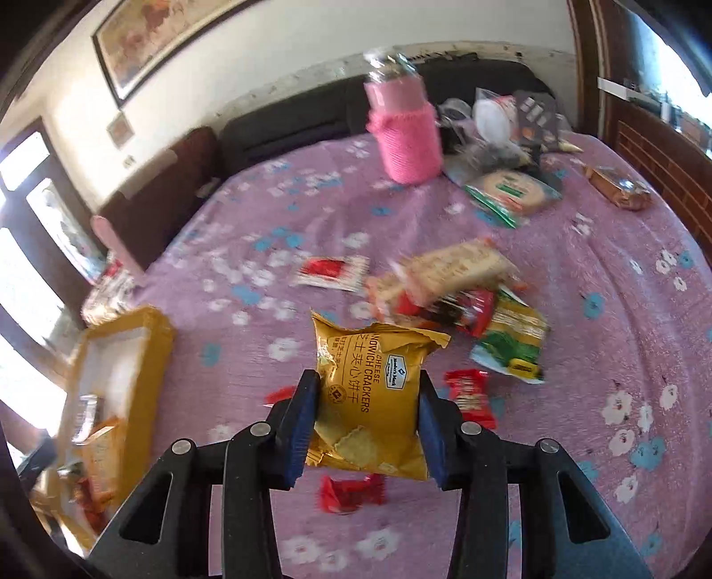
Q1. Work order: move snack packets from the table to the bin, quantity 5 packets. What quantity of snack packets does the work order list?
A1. 5 packets

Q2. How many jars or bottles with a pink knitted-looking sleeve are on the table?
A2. There is one.

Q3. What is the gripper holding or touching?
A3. The gripper is holding a yellow packet of cheese sandwich crackers.

Q4. Tell me the depth offset from the green packet at 512,339 to the spot at pixel 479,224. Roughly is fine.
A4. by 9 centimetres

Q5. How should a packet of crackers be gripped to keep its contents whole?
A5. Gently, without squeezing hard

Q6. Work out how far the red-white sachet at 332,272 is from the camera's viewpoint. Roughly is fine.
A6. That's 25 centimetres.

